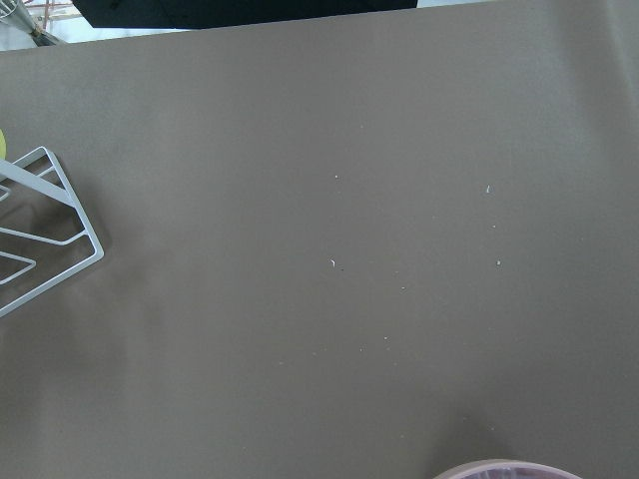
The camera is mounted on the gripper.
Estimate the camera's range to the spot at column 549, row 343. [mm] The camera is 420 millimetres from the spot at column 549, row 343.
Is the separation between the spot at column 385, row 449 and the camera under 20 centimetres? no
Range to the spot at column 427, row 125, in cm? Estimated at 46.3 centimetres.
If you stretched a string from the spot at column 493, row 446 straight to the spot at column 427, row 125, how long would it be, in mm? The distance is about 305 millimetres.
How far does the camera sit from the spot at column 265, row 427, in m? The depth is 0.419 metres.
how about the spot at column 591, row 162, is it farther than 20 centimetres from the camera yes
